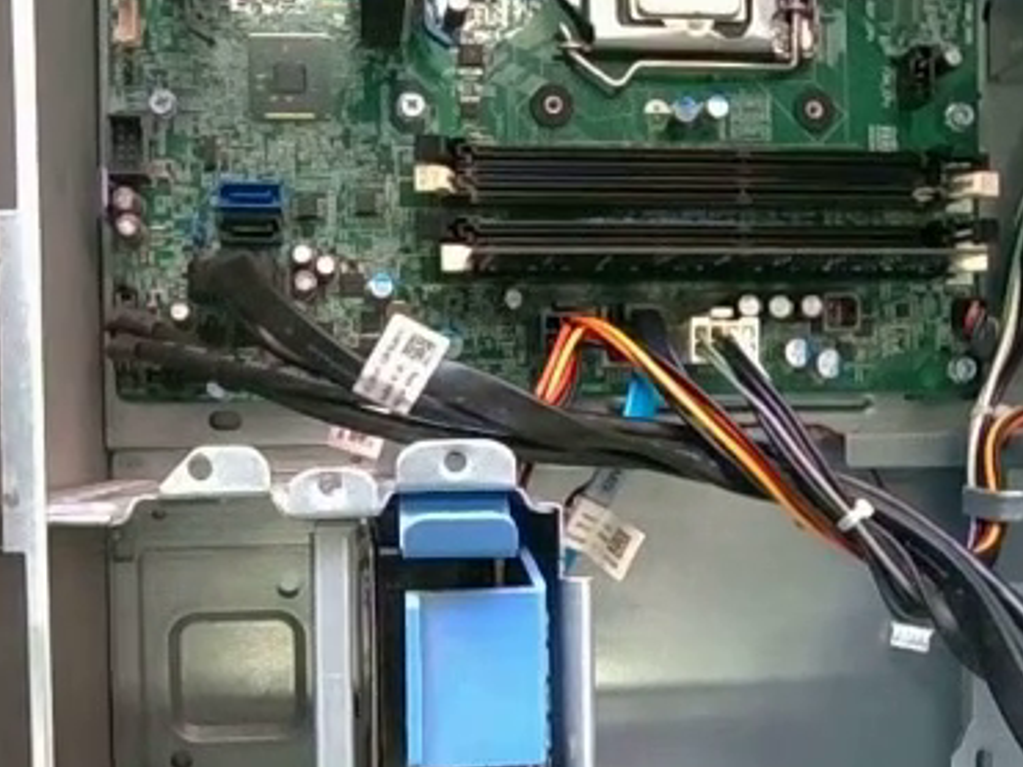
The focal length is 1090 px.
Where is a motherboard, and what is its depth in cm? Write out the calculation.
Pixel: (500, 62)
Edge pixels: (103, 93), (977, 93)
Size in pixels = 977 - 103 = 874 px
Actual size ≈ 24.6 cm
Distance = focal length * actual size / size in pixels = 1090 * 24.6 / 874 = 30.7 cm
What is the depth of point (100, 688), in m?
0.290
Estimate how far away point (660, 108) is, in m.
0.303
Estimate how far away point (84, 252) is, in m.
0.264
